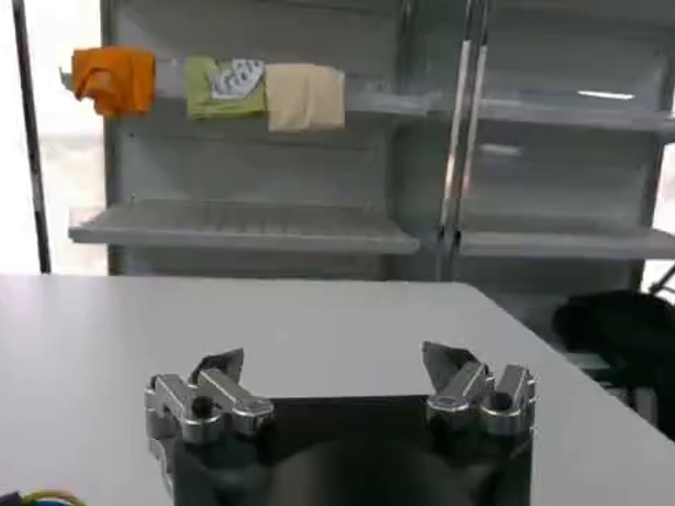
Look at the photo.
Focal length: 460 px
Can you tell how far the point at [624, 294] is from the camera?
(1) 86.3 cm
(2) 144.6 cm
(2) 144.6 cm
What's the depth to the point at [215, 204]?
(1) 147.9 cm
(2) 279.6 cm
(1) 147.9 cm
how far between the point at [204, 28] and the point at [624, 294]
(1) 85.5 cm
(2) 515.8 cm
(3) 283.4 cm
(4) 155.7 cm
(4) 155.7 cm
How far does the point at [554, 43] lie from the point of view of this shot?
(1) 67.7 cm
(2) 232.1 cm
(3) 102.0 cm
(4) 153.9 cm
(4) 153.9 cm
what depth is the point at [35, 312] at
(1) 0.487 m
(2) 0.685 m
(1) 0.487 m
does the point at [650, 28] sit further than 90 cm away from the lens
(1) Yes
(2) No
(1) Yes
